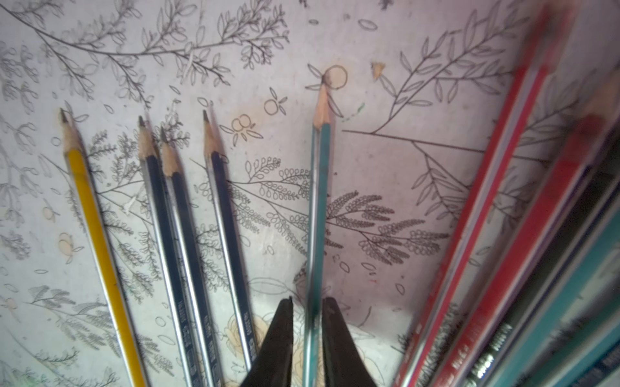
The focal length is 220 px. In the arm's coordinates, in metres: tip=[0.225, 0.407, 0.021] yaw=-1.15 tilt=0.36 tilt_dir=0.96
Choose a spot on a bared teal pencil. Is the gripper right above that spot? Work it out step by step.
Bared teal pencil: at (318, 200)
Going straight down, the gripper lands at: (308, 311)
Error right in the picture ≈ 0.004 m
Error up in the picture ≈ 0.046 m
Picture right, in the arm's axes = (cos(yaw), sin(yaw)) = (cos(-1.15), sin(-1.15)) = (0.408, -0.913)
Picture up, in the arm's axes = (-sin(yaw), cos(yaw)) = (0.913, 0.408)
Move = error right * picture right + error up * picture up = 0.004 * (0.408, -0.913) + 0.046 * (0.913, 0.408) = (0.044, 0.015) m
New position = tip + move = (0.225, 0.407) + (0.044, 0.015) = (0.269, 0.422) m
Distance to move = sqrt(0.044^2 + 0.015^2) = 0.046 m
Lined up (within 0.02 m)? 0.046 >= 0.02, so no
